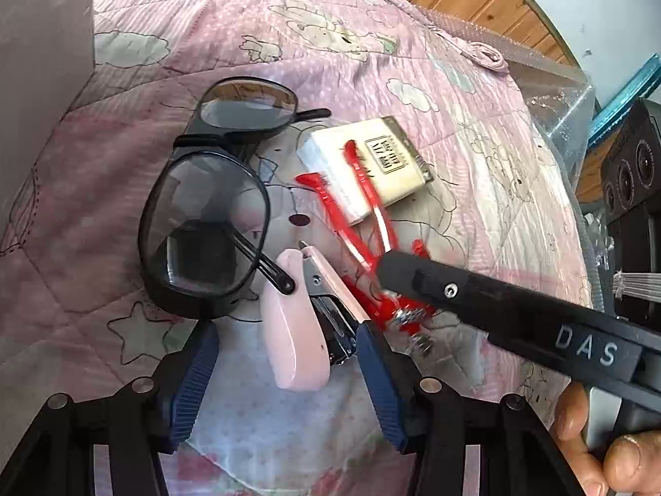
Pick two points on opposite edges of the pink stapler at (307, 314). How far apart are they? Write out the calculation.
Actual size ≈ 4.3 cm
Edges: (266, 346), (346, 286)
Size in the image = √((346 − 266)² + (346 − 286)²) = 100 px
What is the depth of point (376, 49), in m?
0.278
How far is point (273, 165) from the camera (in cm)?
16.5
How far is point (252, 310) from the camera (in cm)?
13.2
